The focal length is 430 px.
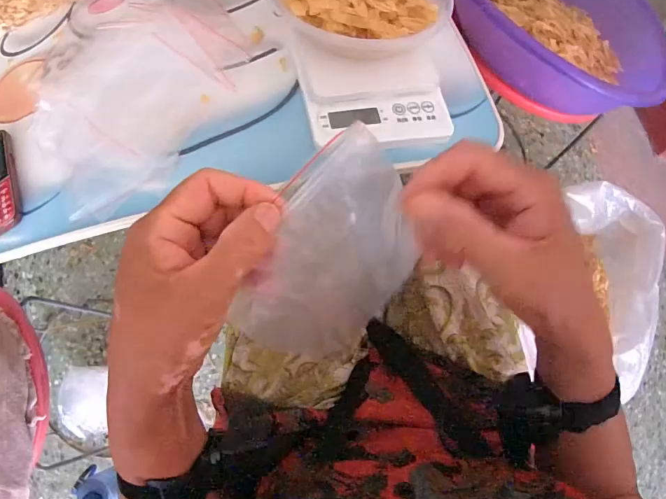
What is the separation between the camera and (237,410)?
0.36m

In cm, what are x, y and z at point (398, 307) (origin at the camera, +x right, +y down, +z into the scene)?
(7.4, 6.4, 48.2)

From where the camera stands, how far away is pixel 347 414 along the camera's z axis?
359 mm

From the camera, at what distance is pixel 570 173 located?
1.05 m

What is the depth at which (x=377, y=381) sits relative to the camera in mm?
393

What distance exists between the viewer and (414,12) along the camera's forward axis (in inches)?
14.24

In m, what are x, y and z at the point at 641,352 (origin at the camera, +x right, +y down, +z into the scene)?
(0.458, 0.132, 0.497)

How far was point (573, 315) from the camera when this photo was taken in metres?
0.21

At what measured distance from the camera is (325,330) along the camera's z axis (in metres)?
0.38

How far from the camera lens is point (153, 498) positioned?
220 mm

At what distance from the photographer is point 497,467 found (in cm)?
24.7

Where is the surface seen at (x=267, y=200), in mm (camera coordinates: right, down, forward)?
(-34, -26, 223)
